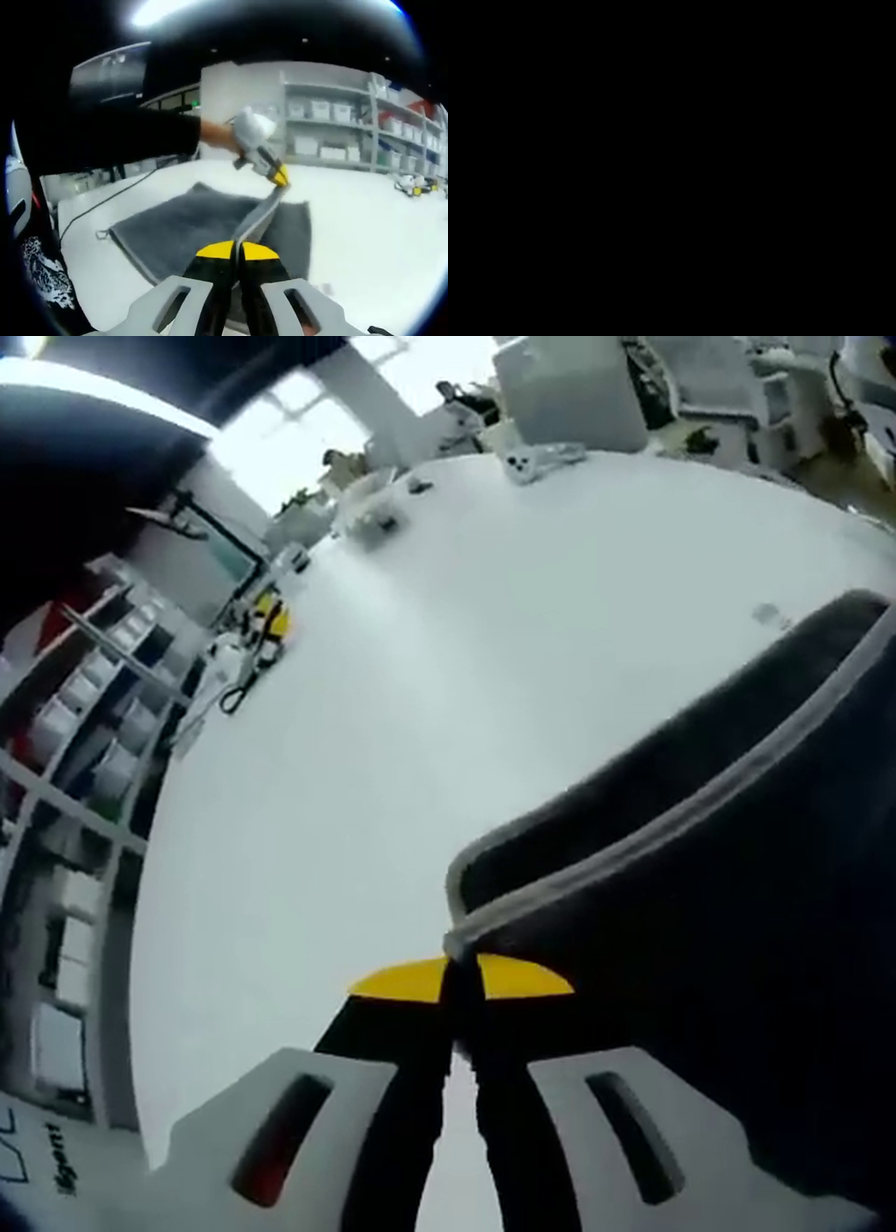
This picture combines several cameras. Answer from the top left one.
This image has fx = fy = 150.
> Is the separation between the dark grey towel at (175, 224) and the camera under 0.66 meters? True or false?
true
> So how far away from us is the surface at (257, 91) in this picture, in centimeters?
It's about 251.1 centimeters away.
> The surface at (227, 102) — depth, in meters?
About 2.726 meters.
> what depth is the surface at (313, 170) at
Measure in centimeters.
Depth: 83.2 centimeters.
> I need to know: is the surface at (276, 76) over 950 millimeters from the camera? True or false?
true
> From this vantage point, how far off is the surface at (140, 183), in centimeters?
Maybe 59.3 centimeters.
